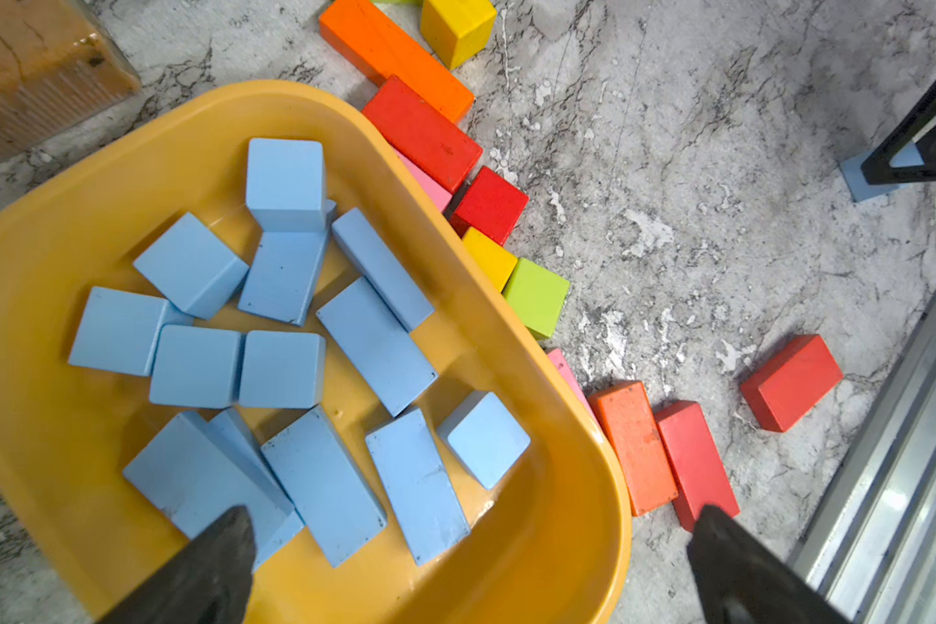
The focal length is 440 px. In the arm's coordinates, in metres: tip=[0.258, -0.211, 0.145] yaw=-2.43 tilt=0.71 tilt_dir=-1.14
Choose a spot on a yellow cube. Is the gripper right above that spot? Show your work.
Yellow cube: pixel (457, 16)
Going straight down, the gripper lands at: (407, 445)
Gap right in the image: about 0.020 m
Gap up in the image: about 0.204 m
Image right, in the arm's axes = (cos(yaw), sin(yaw)) = (cos(-2.43), sin(-2.43)) = (-0.757, -0.653)
Image up, in the arm's axes = (-sin(yaw), cos(yaw)) = (0.653, -0.757)
Move = gap right * image right + gap up * image up = 0.020 * (-0.757, -0.653) + 0.204 * (0.653, -0.757) = (0.118, -0.167) m
Target = tip + move = (0.258, -0.211) + (0.118, -0.167) = (0.376, -0.378) m
Length of the move = sqrt(0.118^2 + (-0.167)^2) = 0.204 m
Lined up (within 0.02 m)? 0.204 >= 0.02, so no
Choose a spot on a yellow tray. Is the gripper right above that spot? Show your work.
Yellow tray: pixel (519, 593)
Going straight down, the gripper lands at: (407, 445)
Gap right in the image: about 0.050 m
Gap up in the image: about -0.059 m
Image right, in the arm's axes = (cos(yaw), sin(yaw)) = (cos(-2.43), sin(-2.43)) = (-0.757, -0.653)
Image up, in the arm's axes = (-sin(yaw), cos(yaw)) = (0.653, -0.757)
Move = gap right * image right + gap up * image up = 0.050 * (-0.757, -0.653) + (-0.059) * (0.653, -0.757) = (-0.076, 0.012) m
Target = tip + move = (0.258, -0.211) + (-0.076, 0.012) = (0.182, -0.199) m
Length of the move = sqrt((-0.076)^2 + 0.012^2) = 0.077 m
Lined up (within 0.02 m)? 0.077 >= 0.02, so no
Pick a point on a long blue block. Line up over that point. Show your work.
Long blue block: pixel (382, 352)
Going straight down, the gripper lands at: (407, 445)
Gap right in the image: about -0.013 m
Gap up in the image: about 0.040 m
Image right, in the arm's axes = (cos(yaw), sin(yaw)) = (cos(-2.43), sin(-2.43)) = (-0.757, -0.653)
Image up, in the arm's axes = (-sin(yaw), cos(yaw)) = (0.653, -0.757)
Move = gap right * image right + gap up * image up = -0.013 * (-0.757, -0.653) + 0.040 * (0.653, -0.757) = (0.036, -0.022) m
Target = tip + move = (0.258, -0.211) + (0.036, -0.022) = (0.294, -0.233) m
Length of the move = sqrt(0.036^2 + (-0.022)^2) = 0.042 m
Lined up already (within 0.02 m)? 0.042 >= 0.02, so no
